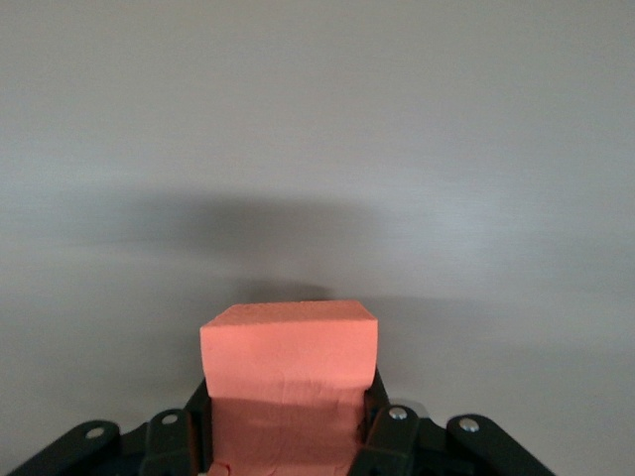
### how far point (101, 223) from the orange block @ (289, 372)
I need it in centimeters. Roughly is fine. Digits only.
15

### how far point (424, 201) from point (342, 376)
I need it in centimeters. Roughly is fine. Digits only.
11

### how far point (373, 149) from point (349, 176)
I need it in centimeters. Roughly is fine. Digits only.
2

### how far point (533, 24) from point (170, 349)
I need it in centimeters. Roughly is fine. Digits only.
27

### farther from camera: the orange block @ (289, 372) or point (101, 223)?
point (101, 223)

### How far away from the viewer does point (373, 149) sit in centimeters? Roughly is fine. Digits only.
21

